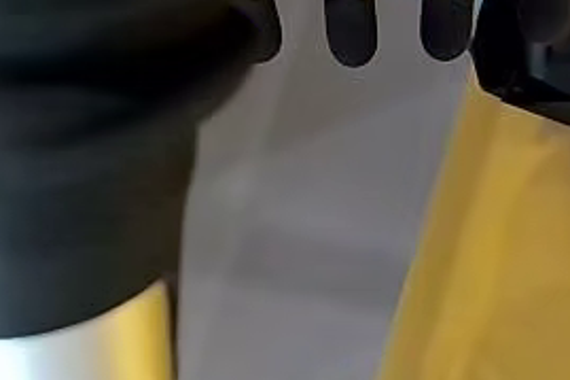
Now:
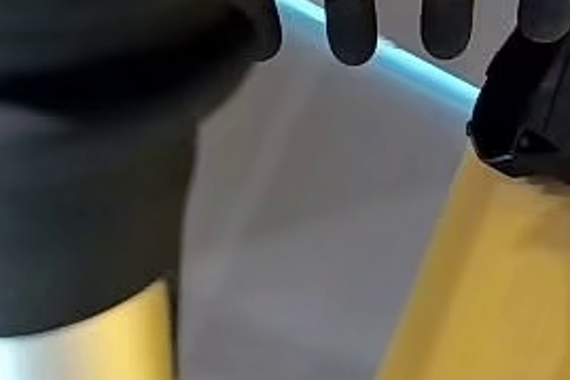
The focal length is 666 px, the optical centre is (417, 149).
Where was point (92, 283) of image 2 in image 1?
on the gripper
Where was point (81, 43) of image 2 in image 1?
on the gripper
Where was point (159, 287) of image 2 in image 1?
on the gripper
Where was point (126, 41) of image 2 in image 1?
on the gripper
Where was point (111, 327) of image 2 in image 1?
on the gripper
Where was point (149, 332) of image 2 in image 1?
on the gripper
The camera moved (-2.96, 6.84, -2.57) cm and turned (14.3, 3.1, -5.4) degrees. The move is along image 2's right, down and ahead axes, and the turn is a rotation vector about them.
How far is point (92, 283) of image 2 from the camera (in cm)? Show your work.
Same point in image 1: it moves with the camera, so can't triangulate
Estimated depth: about 6.7 cm
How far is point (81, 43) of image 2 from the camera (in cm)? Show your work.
Same point in image 1: it moves with the camera, so can't triangulate
Estimated depth: about 5.5 cm
